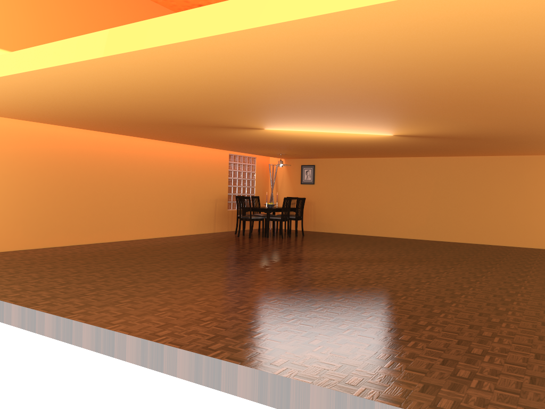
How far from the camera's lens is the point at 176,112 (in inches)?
197

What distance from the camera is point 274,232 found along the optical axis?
9686 millimetres

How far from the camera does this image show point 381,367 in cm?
245

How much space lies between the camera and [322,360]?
2.53 m

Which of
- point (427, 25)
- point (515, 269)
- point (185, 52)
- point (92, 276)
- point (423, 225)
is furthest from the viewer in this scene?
point (423, 225)

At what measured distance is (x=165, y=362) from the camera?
8.89ft

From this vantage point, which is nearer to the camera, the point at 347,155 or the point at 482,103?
the point at 482,103

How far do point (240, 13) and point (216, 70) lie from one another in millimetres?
839

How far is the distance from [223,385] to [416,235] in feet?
26.5

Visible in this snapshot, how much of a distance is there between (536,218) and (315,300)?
6567mm

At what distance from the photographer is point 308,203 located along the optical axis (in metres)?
11.2

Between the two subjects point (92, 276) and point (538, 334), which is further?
point (92, 276)

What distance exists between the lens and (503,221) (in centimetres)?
899

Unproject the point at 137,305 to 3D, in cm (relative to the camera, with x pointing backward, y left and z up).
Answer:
(-360, 103, -77)

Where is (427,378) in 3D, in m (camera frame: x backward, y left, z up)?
(-2.32, -0.76, -0.86)

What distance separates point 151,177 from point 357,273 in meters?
4.58

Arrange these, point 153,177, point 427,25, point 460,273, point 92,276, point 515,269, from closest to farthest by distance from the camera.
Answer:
point 427,25, point 92,276, point 460,273, point 515,269, point 153,177

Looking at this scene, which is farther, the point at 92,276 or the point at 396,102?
the point at 92,276

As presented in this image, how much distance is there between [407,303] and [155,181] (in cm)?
577

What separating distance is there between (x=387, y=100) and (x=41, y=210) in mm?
5111

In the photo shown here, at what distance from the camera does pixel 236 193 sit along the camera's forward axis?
10.7 m

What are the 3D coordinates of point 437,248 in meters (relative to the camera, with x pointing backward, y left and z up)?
(-8.14, -2.84, -0.77)

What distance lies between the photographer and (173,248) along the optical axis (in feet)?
23.5
